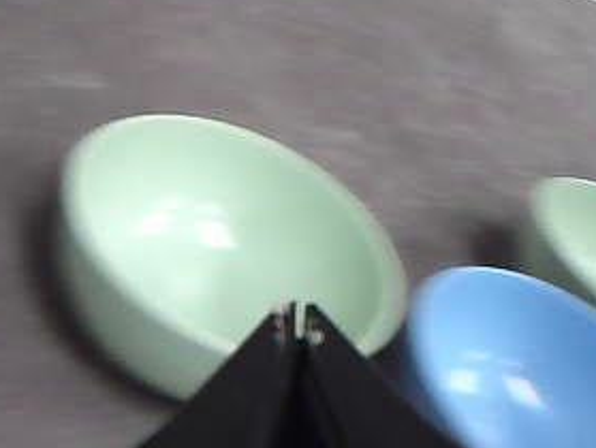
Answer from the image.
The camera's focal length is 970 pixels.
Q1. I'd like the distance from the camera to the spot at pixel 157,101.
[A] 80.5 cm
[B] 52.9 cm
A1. B

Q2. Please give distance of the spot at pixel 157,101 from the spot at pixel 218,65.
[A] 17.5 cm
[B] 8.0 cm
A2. B

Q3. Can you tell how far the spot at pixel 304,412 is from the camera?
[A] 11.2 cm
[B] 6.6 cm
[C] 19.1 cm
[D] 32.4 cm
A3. A

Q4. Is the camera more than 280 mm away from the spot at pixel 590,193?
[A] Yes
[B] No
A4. A

